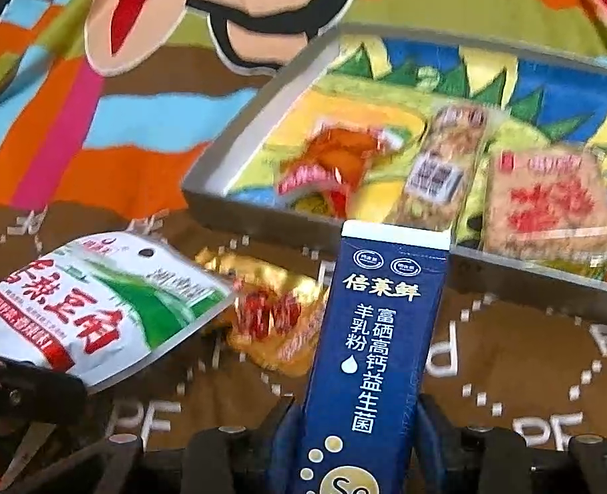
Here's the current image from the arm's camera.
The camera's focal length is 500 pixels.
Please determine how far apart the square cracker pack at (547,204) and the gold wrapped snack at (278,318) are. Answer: 16.2 cm.
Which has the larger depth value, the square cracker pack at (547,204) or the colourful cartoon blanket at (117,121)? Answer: The colourful cartoon blanket.
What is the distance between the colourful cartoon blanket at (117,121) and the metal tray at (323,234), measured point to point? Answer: 24.6 cm.
